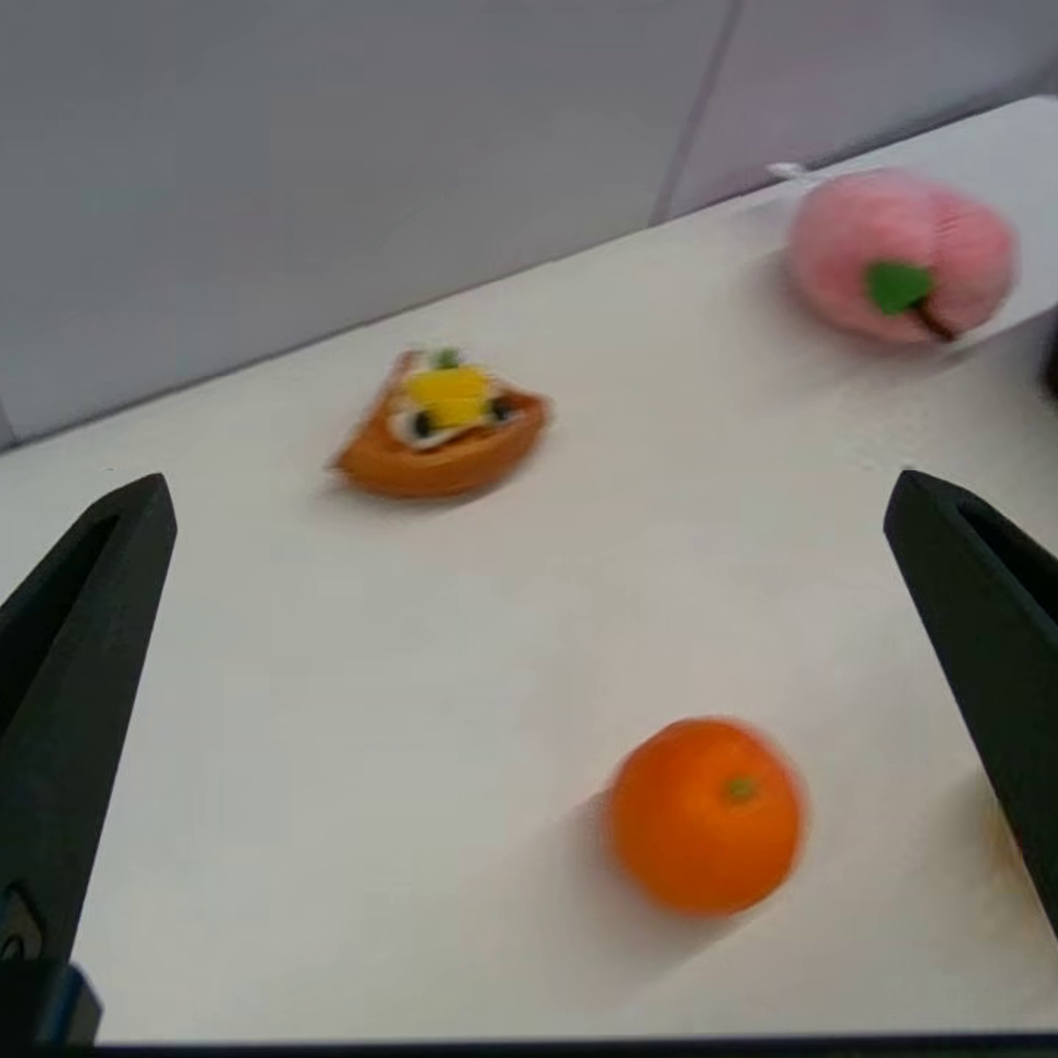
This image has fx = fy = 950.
**How wide do my fingers need to spread to hold the orange at x=703, y=798? No need to be exact.**
73 mm

